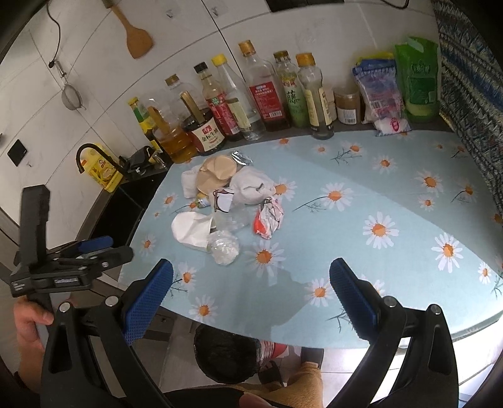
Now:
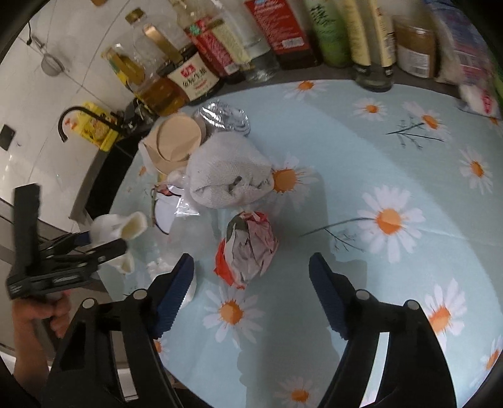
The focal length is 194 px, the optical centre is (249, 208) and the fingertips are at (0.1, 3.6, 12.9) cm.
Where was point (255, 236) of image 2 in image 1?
[275, 206]
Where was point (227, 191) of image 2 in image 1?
[257, 191]
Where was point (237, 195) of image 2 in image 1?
[261, 193]
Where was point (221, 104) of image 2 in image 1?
[239, 152]
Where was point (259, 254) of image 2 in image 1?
[278, 215]
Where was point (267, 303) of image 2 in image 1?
[284, 244]
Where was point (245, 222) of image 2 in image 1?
[270, 200]
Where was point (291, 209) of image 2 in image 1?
[286, 201]
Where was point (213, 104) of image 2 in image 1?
[236, 152]
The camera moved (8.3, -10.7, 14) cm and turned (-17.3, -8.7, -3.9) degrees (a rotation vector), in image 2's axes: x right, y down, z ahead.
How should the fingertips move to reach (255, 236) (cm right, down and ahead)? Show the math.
Match in image 1: (275, 206)
Lens distortion: small
With the camera's turn undone = (275, 206) rotated by (17.3, 8.7, 3.9) degrees = (310, 147)
Parallax in y = 147 - 236 = -89 px
Pixels from centre = 147 - 208 = -61 px
Depth = (focal length · move down - pixels from centre · move ahead) / parallax = (194 · (-10.7) - (-61) · 14) / (-89) = (-2075.8 - (-854)) / (-89) = -1221.8 / (-89) = 13.7 cm
Right of the camera = (x - centre x) · depth / focal length = (255 - 249) · 13.7 / 194 = 0.4 cm
Down from the camera = (y - centre y) · depth / focal length = (236 - 208) · 13.7 / 194 = 2.0 cm
Offset = (right, down, depth) - fingertips = (0.4, 2.0, 13.7) - (0.1, 3.6, 12.9) = (0.3, -1.6, 0.8) cm
Between the fingers? maybe
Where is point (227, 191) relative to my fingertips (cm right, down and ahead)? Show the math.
Match in image 1: (257, 191)
Lens distortion: small
With the camera's turn undone = (257, 191) rotated by (17.3, 8.7, 3.9) degrees = (292, 129)
Parallax in x = 292 - 227 = 65 px
Pixels from centre = 292 - 249 = 43 px
Depth = (focal length · move right - pixels from centre · move ahead) / parallax = (194 · 8.3 - 43 · 14) / 65 = (1610.2 - 602) / 65 = 1008.2 / 65 = 15.5 cm
Right of the camera = (x - centre x) · depth / focal length = (227 - 249) · 15.5 / 194 = -1.8 cm
Down from the camera = (y - centre y) · depth / focal length = (191 - 208) · 15.5 / 194 = -1.4 cm
Offset = (right, down, depth) - fingertips = (-1.8, -1.4, 15.5) - (0.1, 3.6, 12.9) = (-1.9, -5.0, 2.6) cm
Between the fingers? no
